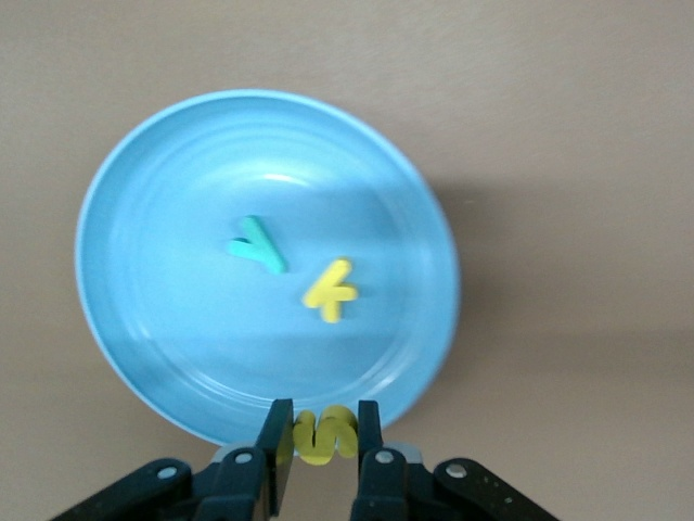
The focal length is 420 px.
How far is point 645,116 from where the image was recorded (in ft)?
0.66

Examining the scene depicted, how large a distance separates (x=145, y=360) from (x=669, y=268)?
0.29 m

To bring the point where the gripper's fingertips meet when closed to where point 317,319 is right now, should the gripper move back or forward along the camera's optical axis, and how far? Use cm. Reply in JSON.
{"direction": "forward", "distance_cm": 7.3}

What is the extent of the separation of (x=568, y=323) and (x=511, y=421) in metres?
0.07

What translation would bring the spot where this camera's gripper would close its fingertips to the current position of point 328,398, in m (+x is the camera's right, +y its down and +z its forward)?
(-0.003, 0.016, 0.081)

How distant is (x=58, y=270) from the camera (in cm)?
24.5

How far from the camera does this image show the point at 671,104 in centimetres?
19.9

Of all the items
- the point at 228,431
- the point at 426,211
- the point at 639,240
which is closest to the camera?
the point at 426,211

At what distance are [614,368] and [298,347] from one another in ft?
0.60

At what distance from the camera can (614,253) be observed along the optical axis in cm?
22.1

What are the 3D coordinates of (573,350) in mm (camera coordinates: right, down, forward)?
(127, 48, 239)

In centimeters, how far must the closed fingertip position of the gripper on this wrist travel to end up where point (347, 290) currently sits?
7.8

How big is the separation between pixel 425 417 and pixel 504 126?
0.566ft

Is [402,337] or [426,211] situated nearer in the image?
[426,211]

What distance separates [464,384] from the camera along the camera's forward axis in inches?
9.83

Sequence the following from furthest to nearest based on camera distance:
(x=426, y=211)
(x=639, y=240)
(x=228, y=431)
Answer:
1. (x=228, y=431)
2. (x=639, y=240)
3. (x=426, y=211)

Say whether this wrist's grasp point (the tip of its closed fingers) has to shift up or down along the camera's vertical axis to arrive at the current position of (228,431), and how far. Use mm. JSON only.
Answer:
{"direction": "down", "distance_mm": 35}

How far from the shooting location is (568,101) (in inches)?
7.92

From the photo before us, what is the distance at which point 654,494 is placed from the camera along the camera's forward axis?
0.26 meters

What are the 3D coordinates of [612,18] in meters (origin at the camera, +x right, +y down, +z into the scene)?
(0.119, -0.112, 0.190)

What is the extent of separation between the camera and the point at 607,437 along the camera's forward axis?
254 millimetres

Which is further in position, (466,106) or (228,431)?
(228,431)

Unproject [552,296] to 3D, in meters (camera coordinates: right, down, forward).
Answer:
(0.111, 0.017, 0.230)

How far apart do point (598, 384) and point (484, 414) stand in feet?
0.22

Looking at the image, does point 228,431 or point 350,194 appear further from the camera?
point 228,431

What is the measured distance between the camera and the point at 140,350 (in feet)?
0.78

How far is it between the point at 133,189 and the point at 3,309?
5.04 inches
